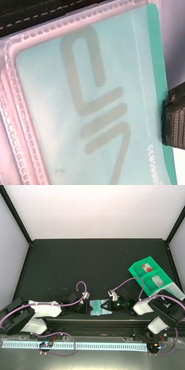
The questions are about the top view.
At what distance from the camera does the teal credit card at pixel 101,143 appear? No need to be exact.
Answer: 10 cm.
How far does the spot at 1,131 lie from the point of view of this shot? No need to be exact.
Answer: 8 cm.
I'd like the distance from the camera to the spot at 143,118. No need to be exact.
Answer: 12 cm.
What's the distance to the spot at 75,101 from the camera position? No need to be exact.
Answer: 9 cm.
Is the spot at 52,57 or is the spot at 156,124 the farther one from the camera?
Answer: The spot at 156,124.
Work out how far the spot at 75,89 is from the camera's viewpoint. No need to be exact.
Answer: 9 cm.
